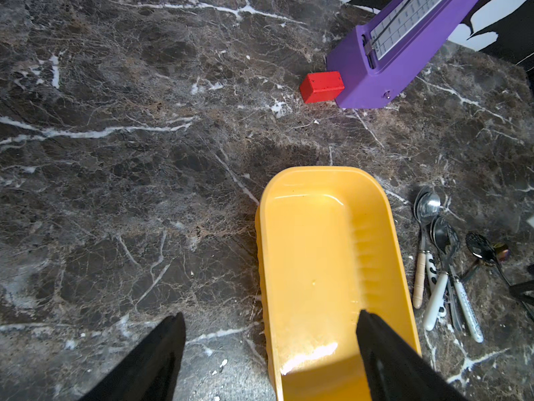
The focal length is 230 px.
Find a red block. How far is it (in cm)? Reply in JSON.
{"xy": [321, 87], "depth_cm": 32.8}
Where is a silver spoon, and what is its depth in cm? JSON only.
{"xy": [428, 200], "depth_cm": 36.2}
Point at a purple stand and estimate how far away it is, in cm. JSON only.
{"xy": [372, 86], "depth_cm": 33.3}
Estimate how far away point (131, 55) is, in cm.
28.2
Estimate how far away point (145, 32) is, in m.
0.294
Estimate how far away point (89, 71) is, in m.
0.262
